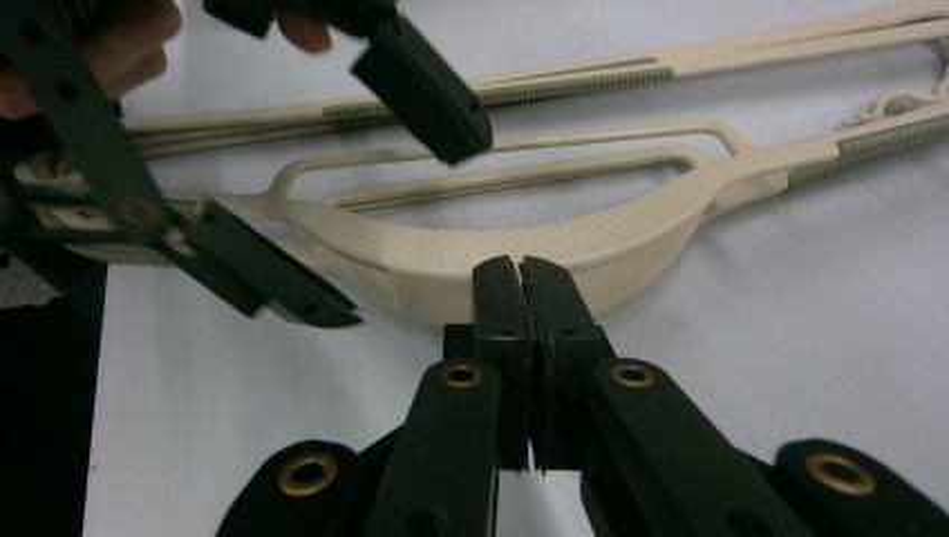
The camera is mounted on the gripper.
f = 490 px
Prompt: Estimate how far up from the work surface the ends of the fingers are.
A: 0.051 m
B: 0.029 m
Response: A

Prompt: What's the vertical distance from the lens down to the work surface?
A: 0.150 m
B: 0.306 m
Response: A

